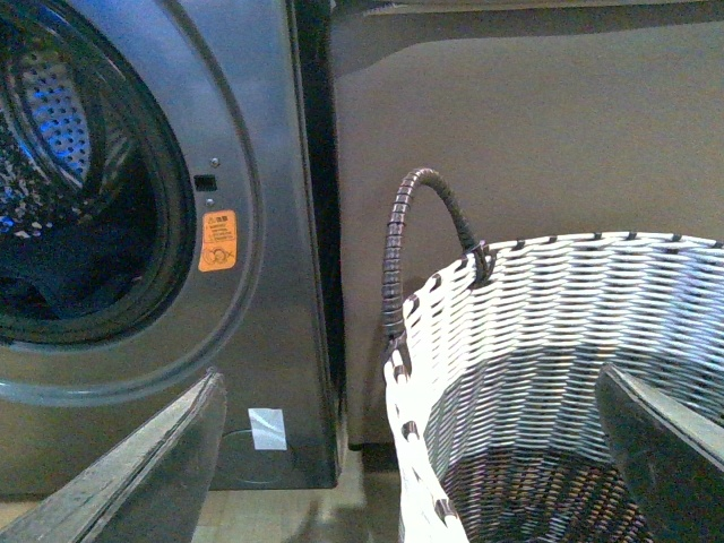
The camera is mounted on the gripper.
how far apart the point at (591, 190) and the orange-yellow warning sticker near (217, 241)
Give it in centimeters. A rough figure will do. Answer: 35cm
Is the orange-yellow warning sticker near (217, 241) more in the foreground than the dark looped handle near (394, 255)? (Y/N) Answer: N
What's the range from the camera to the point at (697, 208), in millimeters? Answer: 417mm
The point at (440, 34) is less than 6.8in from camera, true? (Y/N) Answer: N
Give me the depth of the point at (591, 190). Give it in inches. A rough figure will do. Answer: 16in
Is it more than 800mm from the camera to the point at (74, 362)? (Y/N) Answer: N
